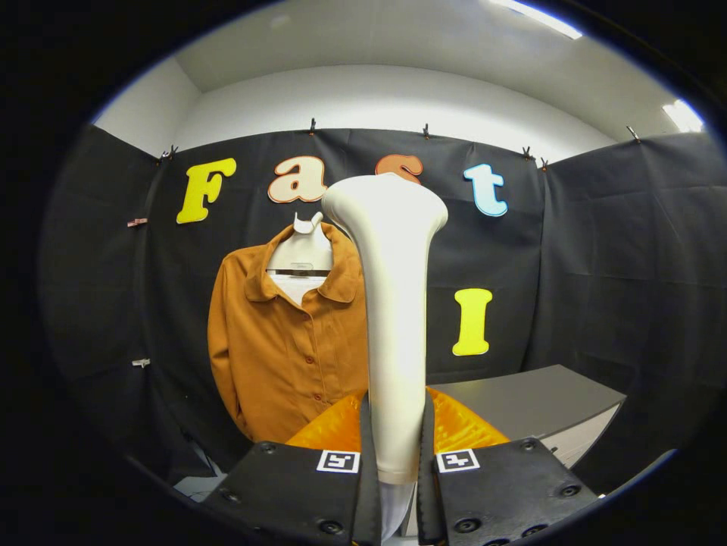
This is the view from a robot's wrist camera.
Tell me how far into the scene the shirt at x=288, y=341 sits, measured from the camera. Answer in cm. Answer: 45.6 centimetres
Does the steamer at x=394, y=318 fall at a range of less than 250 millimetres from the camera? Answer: yep
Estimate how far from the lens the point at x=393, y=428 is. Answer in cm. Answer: 9.5 centimetres
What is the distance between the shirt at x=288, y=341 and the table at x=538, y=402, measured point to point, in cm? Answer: 57.0 centimetres
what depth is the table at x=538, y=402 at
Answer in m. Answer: 0.383 metres
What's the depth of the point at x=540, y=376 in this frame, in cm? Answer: 49.7 centimetres
